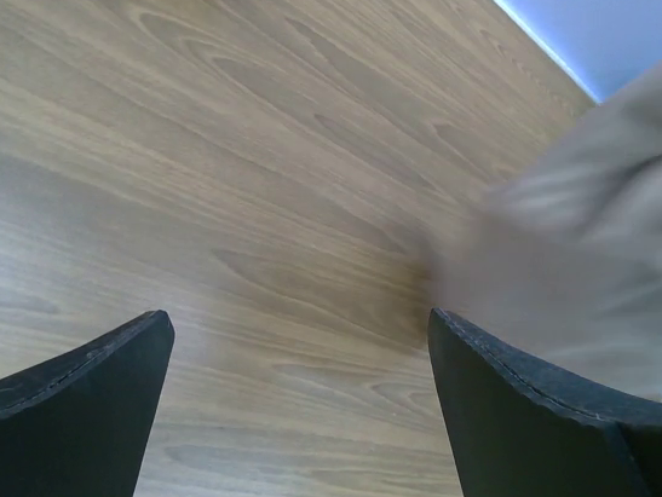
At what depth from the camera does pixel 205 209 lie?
33.6 cm

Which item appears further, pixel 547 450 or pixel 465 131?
pixel 465 131

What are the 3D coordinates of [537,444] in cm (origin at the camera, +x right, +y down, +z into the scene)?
(3.5, 3.3, 7.9)

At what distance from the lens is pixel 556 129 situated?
0.666 meters

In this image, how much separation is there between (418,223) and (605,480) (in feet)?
1.351

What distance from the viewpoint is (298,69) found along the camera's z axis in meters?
0.410

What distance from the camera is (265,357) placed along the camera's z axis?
0.342 meters

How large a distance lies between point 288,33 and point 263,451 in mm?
340

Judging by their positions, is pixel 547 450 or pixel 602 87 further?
pixel 602 87

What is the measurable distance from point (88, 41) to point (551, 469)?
13.73 inches

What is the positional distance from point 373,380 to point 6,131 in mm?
315

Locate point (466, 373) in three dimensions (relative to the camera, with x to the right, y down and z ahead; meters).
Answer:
(0.033, 0.031, 0.116)

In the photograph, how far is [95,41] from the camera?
0.311 meters

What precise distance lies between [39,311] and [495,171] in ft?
1.582

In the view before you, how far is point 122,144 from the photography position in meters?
0.309

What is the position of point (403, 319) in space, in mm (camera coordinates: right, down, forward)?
(66, 65, 431)

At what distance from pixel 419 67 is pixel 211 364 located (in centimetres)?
37.5

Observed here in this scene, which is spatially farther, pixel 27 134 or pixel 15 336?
pixel 27 134

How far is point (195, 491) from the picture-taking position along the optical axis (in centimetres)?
29.6

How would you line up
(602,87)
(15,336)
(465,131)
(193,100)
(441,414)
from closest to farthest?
(15,336)
(193,100)
(441,414)
(465,131)
(602,87)

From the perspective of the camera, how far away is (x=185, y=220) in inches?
12.83

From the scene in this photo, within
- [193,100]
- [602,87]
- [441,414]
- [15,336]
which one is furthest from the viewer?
[602,87]

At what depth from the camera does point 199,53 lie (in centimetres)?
35.6
